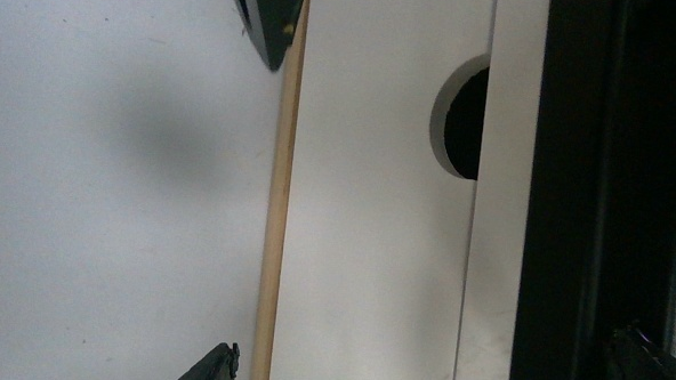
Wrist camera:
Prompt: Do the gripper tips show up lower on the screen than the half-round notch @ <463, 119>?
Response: Yes

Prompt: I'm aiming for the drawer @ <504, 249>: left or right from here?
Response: right

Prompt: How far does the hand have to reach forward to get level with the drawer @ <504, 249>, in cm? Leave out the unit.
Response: 3.9

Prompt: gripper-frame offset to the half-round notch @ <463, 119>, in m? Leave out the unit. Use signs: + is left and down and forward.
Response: [-0.024, -0.030, 0.078]

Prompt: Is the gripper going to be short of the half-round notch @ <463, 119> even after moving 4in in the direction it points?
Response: No

